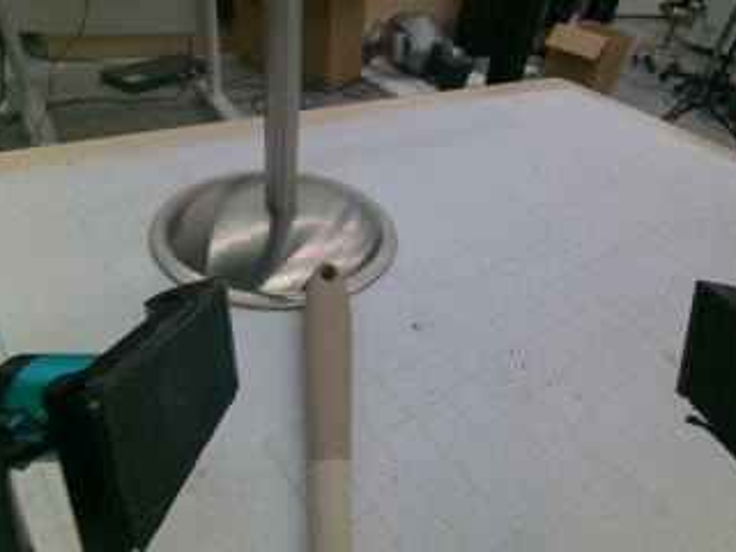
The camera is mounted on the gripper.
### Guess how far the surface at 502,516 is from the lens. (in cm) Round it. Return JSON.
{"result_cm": 19}

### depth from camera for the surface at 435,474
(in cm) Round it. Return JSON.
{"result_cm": 20}

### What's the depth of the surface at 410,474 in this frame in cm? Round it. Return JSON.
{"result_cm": 20}

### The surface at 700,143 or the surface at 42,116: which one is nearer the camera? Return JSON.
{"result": "surface at 700,143"}

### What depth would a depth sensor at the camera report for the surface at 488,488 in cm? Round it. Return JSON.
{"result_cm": 20}

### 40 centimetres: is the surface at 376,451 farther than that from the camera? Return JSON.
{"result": false}

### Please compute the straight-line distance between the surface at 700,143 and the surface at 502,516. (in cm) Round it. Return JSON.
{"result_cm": 62}

